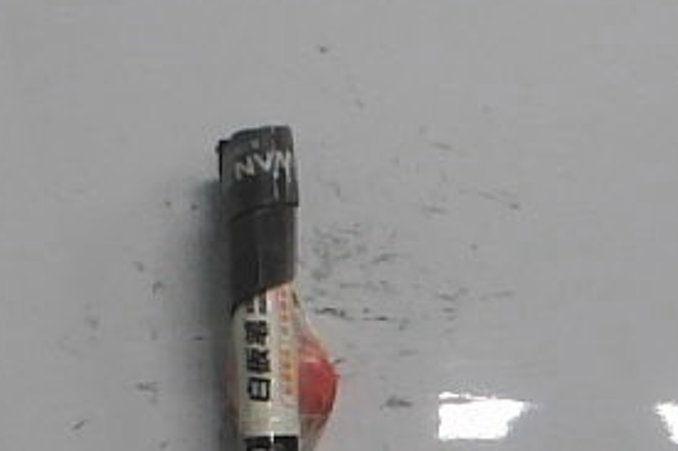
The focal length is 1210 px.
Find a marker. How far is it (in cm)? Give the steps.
Pixel: (257, 156)
Opposite edges: (235, 357), (299, 353)
Size in pixels = √((299 − 235)² + (357 − 353)²) = 64 px
Actual size ≈ 1.6 cm
Depth = focal length × actual size / size in pixels = 1210 × 1.6 / 64 = 30.2 cm
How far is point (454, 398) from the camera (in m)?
0.330
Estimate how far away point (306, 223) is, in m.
0.335
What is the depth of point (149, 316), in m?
0.333
